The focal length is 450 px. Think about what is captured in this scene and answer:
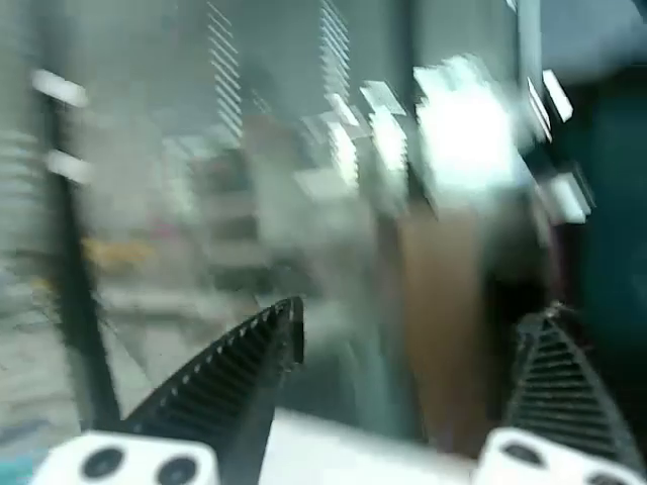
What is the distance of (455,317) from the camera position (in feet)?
4.45

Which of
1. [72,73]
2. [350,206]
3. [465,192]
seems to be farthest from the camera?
[465,192]

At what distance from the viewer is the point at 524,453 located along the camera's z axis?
73 millimetres

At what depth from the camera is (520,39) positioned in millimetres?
1667

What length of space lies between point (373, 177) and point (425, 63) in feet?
1.25

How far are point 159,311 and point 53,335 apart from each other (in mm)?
148

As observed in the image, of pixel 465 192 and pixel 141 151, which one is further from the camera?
pixel 465 192

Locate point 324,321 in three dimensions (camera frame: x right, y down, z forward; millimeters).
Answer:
(-21, 172, 990)

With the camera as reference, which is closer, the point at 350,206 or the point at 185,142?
the point at 185,142

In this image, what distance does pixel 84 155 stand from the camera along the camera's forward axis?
0.62 meters

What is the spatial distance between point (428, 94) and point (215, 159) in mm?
697

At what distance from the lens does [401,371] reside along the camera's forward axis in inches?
46.10

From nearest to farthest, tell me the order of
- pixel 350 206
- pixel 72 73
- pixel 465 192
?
pixel 72 73
pixel 350 206
pixel 465 192

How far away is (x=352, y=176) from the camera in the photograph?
1033mm

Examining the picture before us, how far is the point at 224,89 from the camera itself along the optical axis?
0.78 metres

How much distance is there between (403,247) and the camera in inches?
45.50

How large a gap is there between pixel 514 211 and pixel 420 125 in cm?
67.5

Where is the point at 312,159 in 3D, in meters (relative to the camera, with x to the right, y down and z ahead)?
(-0.043, -0.174, 0.944)

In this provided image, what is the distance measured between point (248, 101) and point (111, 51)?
0.787 feet

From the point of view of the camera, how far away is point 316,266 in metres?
0.97

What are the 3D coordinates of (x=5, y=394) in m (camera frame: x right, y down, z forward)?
(-0.423, 0.196, 0.585)

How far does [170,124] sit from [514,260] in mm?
1246

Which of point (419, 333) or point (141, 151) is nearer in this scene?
point (141, 151)
